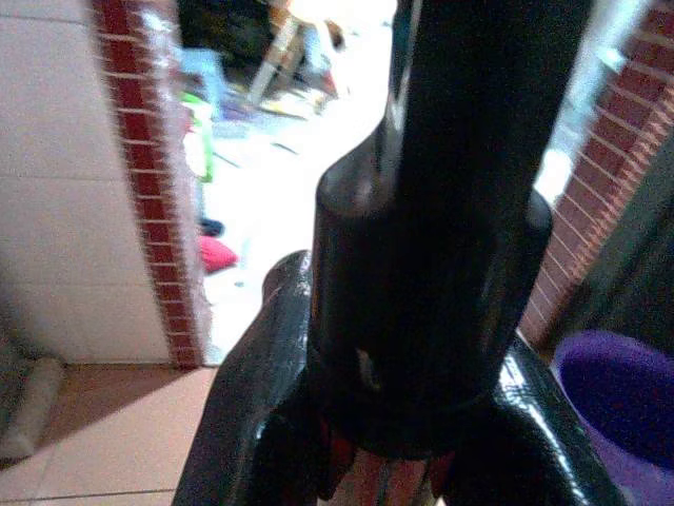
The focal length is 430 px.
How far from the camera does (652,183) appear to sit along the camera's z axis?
86.8 cm

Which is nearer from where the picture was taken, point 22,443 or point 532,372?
point 532,372

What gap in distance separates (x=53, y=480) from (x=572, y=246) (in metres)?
1.201

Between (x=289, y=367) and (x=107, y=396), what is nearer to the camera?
(x=289, y=367)

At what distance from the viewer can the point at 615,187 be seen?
89.1 cm

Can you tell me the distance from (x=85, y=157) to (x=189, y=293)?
327 mm

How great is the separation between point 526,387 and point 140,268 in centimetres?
89.7

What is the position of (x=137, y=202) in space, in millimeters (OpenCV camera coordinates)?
(-359, -86, 759)

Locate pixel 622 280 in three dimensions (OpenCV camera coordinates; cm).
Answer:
(67.3, 7.0, 101.5)

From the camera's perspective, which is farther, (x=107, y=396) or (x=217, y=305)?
(x=217, y=305)

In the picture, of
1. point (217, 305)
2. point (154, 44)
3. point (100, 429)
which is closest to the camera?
point (154, 44)

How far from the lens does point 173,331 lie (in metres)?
0.955

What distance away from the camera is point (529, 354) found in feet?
0.217

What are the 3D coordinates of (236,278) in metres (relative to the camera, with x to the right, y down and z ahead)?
(-0.310, 0.082, 1.282)

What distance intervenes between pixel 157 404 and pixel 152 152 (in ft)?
1.858

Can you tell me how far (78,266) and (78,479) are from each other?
1.343 feet

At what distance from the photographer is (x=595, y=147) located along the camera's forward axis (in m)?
0.948

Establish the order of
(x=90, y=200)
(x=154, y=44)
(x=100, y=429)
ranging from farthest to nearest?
1. (x=100, y=429)
2. (x=90, y=200)
3. (x=154, y=44)

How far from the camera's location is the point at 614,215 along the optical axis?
914 mm

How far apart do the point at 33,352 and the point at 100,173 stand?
52.7 centimetres

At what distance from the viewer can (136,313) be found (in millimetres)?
925

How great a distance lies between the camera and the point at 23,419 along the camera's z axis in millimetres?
842

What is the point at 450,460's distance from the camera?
6.3cm
